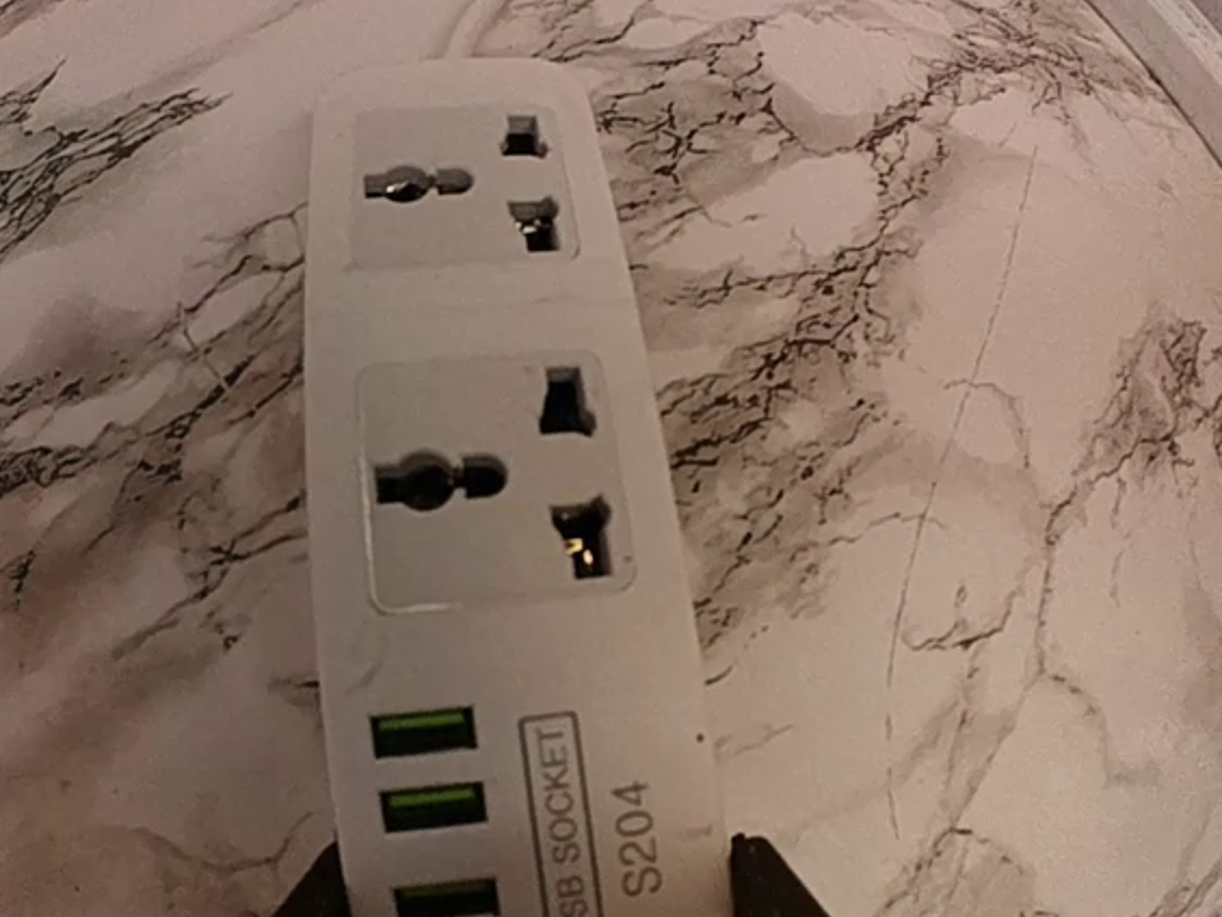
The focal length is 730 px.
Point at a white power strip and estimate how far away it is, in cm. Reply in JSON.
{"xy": [533, 838], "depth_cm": 8.2}
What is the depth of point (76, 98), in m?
0.14
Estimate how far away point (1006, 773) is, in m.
0.12
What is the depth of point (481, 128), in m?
0.11
